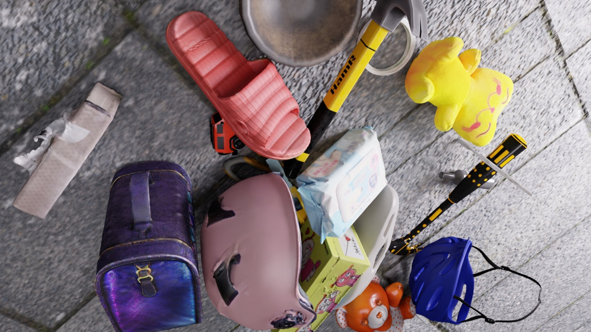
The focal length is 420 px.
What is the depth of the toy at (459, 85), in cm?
68.2
